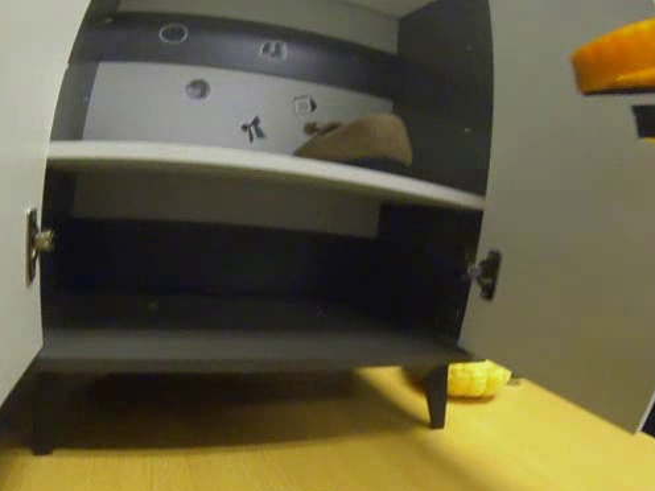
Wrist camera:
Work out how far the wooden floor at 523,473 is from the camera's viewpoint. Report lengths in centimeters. 38.6 centimeters
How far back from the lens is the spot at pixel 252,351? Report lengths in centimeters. 40.3 centimeters
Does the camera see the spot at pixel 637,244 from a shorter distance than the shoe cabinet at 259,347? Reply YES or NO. YES
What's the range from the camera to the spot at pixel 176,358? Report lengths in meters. 0.360 meters
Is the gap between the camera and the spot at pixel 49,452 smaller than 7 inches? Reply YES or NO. NO
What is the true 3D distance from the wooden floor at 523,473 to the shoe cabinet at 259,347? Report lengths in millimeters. 352 millimeters
